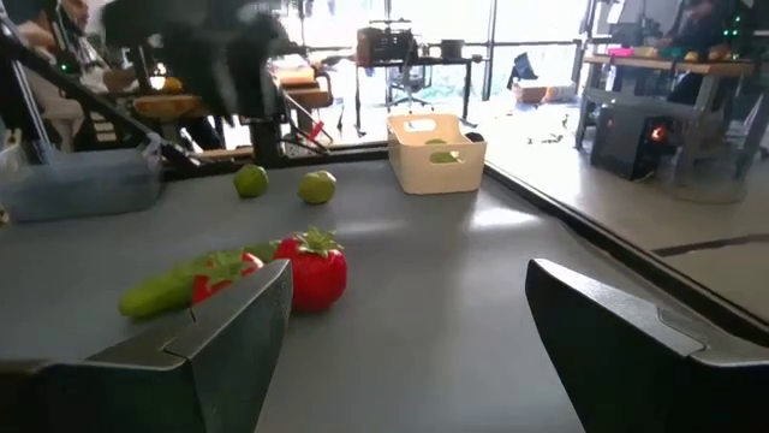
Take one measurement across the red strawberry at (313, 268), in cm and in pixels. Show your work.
Actual span ≈ 6.5 cm
Opposite edges: (301, 233), (327, 307)
Span in pixels = √((327 - 301)² + (307 - 233)²) = 78 px
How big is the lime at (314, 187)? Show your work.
Actual span ≈ 5.0 cm
Opposite edges: (299, 187), (334, 187)
Span in pixels = 334 - 299 = 35 px
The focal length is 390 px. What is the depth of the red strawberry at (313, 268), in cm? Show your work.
Depth = focal length · actual span / span in pixels = 390 · 6.5 / 78 = 32.5 cm
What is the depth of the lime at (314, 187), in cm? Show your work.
Depth = focal length · actual span / span in pixels = 390 · 5.0 / 35 = 55.7 cm
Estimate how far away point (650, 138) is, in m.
2.815
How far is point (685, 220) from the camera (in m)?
2.295
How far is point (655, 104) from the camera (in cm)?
279.5
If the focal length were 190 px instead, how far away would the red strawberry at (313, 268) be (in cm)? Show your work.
Depth = focal length · actual span / span in pixels = 190 · 6.5 / 78 = 15.8 cm
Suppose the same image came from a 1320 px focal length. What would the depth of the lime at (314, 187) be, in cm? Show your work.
Depth = focal length · actual span / span in pixels = 1320 · 5.0 / 35 = 188.6 cm
